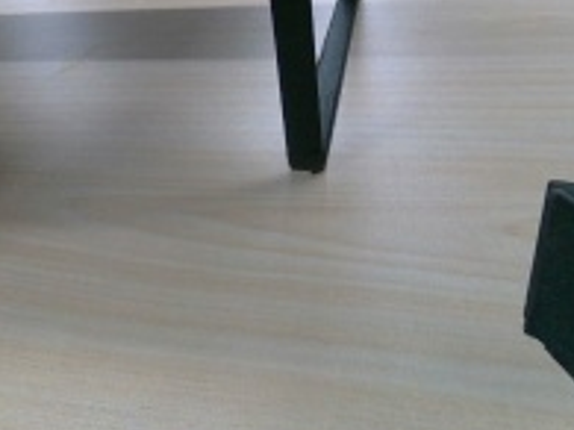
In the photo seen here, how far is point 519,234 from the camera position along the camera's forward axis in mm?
216

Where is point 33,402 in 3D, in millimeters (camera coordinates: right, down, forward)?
(-67, 50, 165)

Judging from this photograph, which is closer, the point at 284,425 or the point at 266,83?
the point at 284,425

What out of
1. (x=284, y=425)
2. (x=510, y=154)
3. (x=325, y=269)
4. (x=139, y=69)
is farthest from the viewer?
(x=139, y=69)

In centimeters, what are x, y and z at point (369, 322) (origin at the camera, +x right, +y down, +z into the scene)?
(2.2, 3.0, 18.7)

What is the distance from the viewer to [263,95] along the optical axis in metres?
0.30

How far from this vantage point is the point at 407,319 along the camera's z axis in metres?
0.19

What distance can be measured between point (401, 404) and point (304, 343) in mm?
30

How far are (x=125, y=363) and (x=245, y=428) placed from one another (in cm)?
3.9

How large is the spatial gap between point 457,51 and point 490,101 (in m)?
0.06

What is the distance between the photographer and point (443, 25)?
36.5 cm

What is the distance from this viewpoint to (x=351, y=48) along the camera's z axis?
34.1 centimetres

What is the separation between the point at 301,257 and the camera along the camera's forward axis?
0.21 m

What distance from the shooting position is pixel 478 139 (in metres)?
0.26

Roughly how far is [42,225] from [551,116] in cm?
20.7

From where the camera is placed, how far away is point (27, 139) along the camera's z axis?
0.906ft

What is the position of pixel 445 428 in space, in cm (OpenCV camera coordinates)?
(3.6, 5.0, 16.1)

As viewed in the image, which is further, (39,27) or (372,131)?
(39,27)

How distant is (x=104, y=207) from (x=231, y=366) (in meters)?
0.09

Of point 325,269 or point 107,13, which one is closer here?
point 325,269

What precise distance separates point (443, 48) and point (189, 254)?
0.644 ft

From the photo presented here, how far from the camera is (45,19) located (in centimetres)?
40.9

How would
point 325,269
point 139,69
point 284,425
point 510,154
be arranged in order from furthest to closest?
point 139,69 > point 510,154 > point 325,269 > point 284,425
